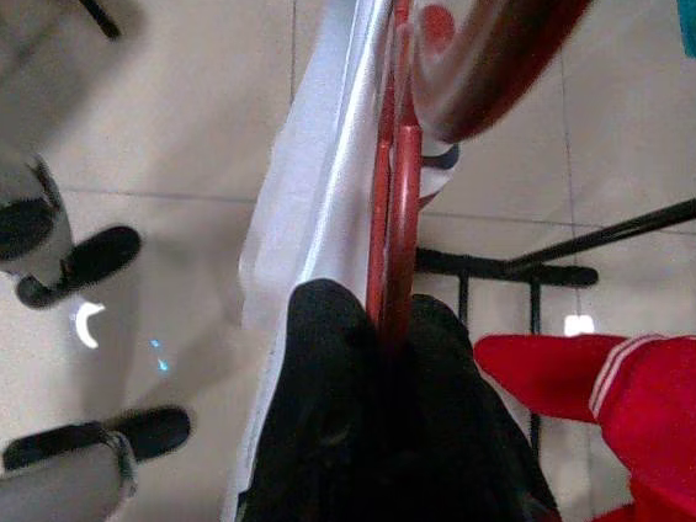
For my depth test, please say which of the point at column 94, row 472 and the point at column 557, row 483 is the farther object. The point at column 557, row 483.
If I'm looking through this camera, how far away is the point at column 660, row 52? 101.5 centimetres.
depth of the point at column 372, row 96 12.7 centimetres.
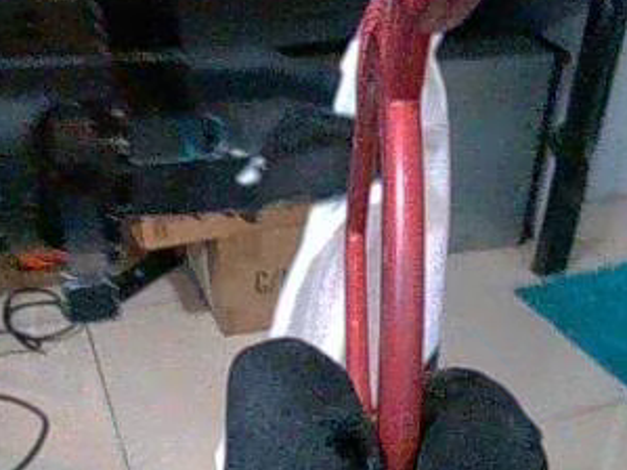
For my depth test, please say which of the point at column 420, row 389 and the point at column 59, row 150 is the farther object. The point at column 59, row 150.
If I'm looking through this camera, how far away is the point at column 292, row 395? 8.0 centimetres.
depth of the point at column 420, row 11 7.8 centimetres.
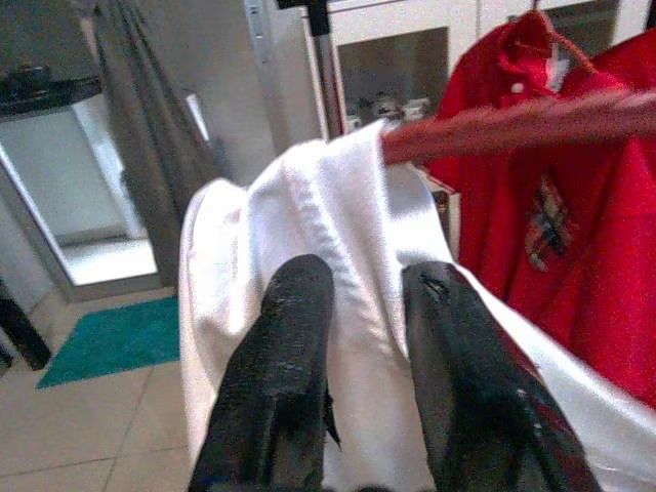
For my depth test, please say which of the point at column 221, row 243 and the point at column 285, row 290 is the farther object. The point at column 221, row 243.
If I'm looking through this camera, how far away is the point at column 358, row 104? 96.4 centimetres.
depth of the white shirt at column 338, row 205 9.4 centimetres.
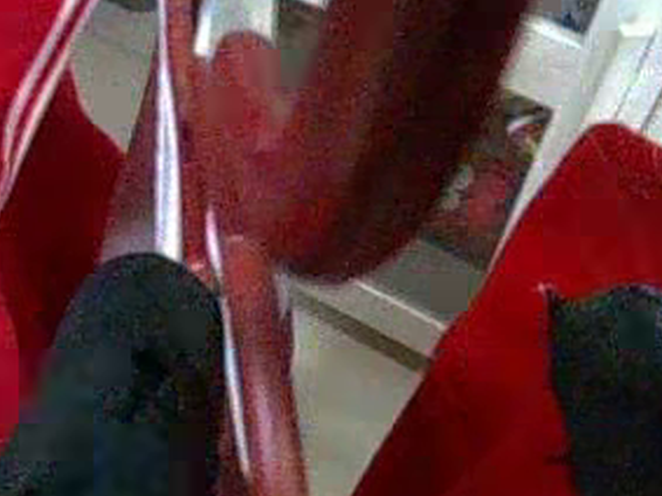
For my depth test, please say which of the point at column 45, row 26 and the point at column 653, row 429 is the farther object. The point at column 45, row 26.
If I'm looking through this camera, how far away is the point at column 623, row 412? 8.5 centimetres.
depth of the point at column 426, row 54 7.9 centimetres.
